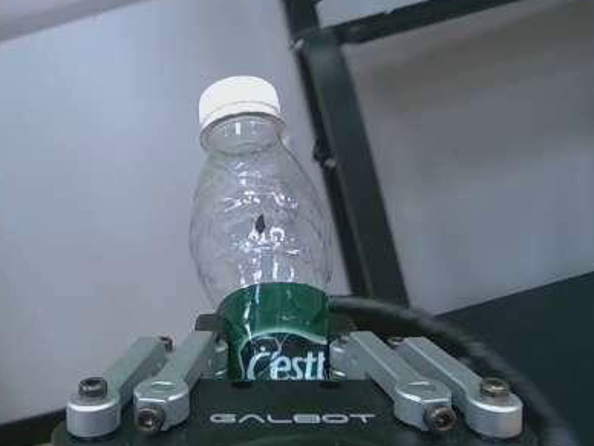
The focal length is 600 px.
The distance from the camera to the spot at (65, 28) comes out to 85.9 centimetres.
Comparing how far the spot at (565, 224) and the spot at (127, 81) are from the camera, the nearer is the spot at (127, 81).
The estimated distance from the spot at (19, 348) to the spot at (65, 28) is 55.1 centimetres.
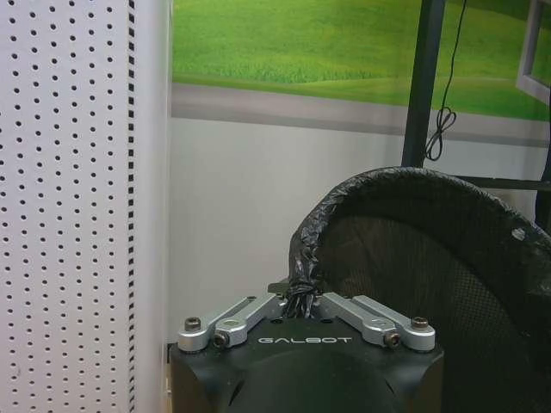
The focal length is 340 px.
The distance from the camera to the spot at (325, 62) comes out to 91.6 centimetres.
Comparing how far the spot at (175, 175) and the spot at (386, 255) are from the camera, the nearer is the spot at (386, 255).
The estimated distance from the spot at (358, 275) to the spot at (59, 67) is 35.0 centimetres.
